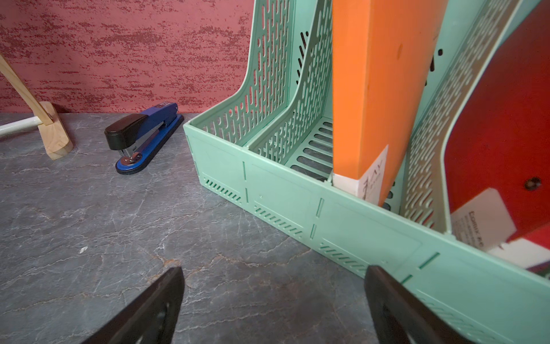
Relative to my fingertips, how far to the side is the blue stapler at (138, 134)? Reply in plain English.
From here, 19.7 cm left.
Need depth of the blue stapler at (138, 134) from the camera. Reply in plain English.
28.2 cm.
